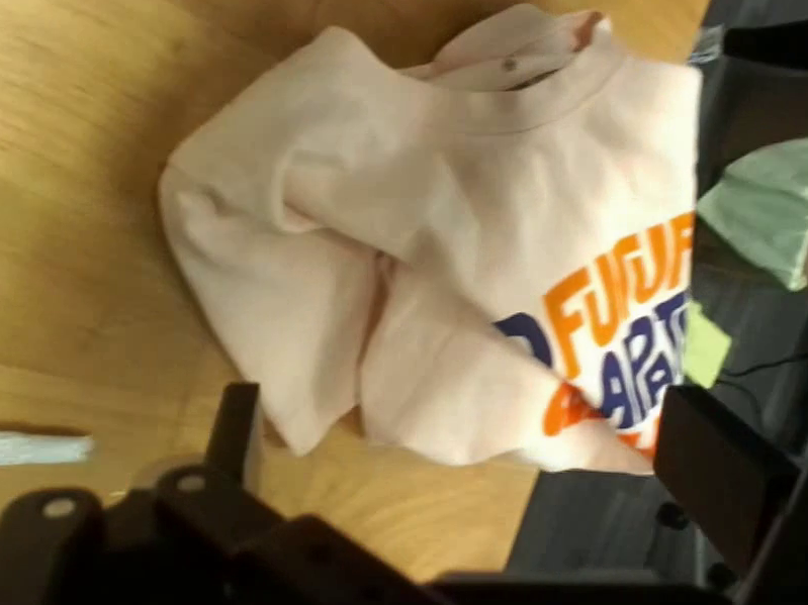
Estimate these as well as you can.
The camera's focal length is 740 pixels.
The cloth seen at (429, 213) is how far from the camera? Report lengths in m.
0.29 metres or so.
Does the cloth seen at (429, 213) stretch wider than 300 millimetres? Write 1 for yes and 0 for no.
0
